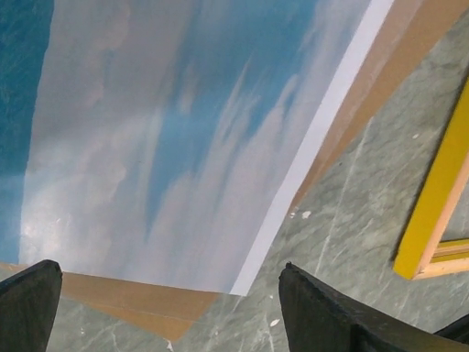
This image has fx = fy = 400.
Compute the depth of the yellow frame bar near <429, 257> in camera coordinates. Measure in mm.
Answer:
Roughly 313 millimeters.
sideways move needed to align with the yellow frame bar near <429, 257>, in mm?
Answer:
Right: 200 millimeters.
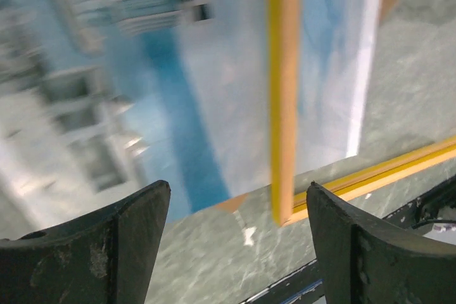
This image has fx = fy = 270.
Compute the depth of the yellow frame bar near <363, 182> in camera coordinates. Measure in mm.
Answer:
Roughly 327 millimeters.
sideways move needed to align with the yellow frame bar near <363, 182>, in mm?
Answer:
Right: 144 millimeters.
